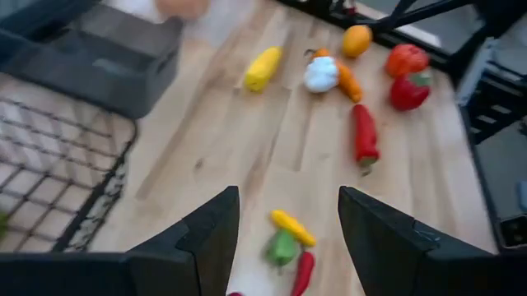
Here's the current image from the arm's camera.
To fit around the green pepper at (x=282, y=251), the fingers should spread 3.6 cm.
